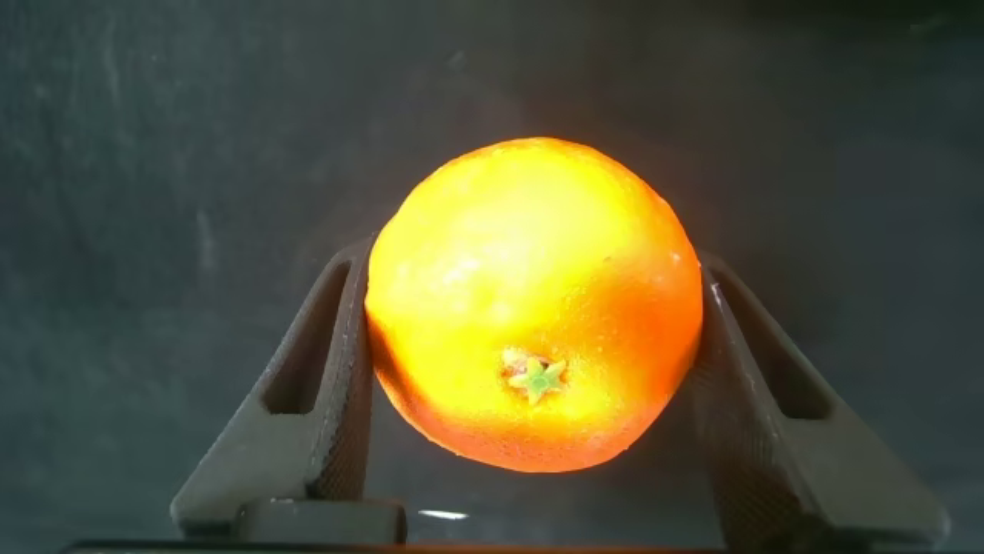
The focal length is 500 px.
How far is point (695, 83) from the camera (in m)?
0.169
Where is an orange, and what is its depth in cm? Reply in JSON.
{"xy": [534, 291], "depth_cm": 9.0}
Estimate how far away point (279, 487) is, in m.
0.070
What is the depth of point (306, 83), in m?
0.179
